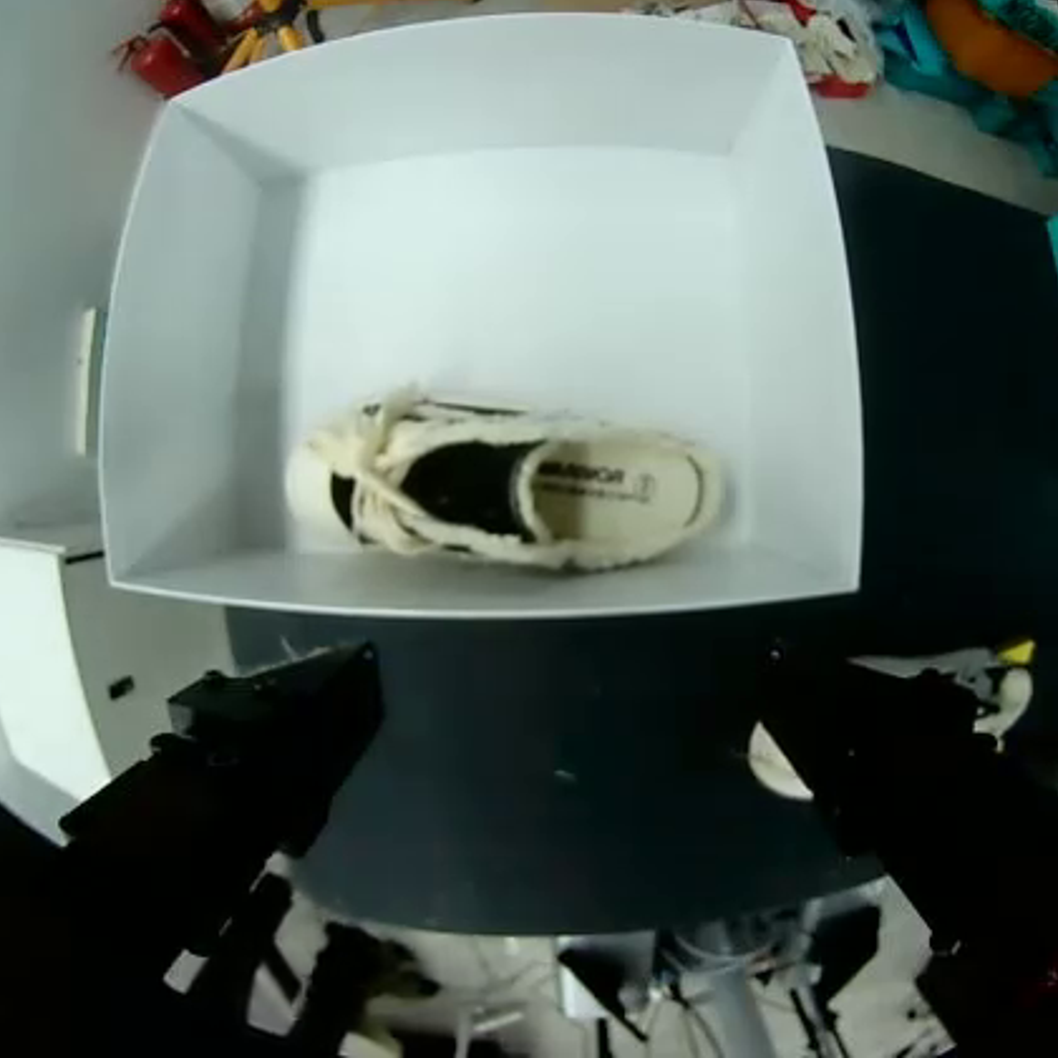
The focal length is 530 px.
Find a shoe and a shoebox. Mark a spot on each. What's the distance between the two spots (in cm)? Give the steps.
Shoe: pixel (416, 477), depth: about 28.3 cm
Shoebox: pixel (557, 212), depth: about 34.1 cm
Gap in the image plane: about 19.7 cm
Depth gap = 34.1 - 28.3 = 5.8 cm
Straight-line distance = sqrt(gap in the image plane^2 + depth gap^2) = sqrt(19.7^2 + 5.8^2) = 20.5 cm
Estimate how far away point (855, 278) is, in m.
0.344
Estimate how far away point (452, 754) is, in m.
0.345
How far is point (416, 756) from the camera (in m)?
0.345
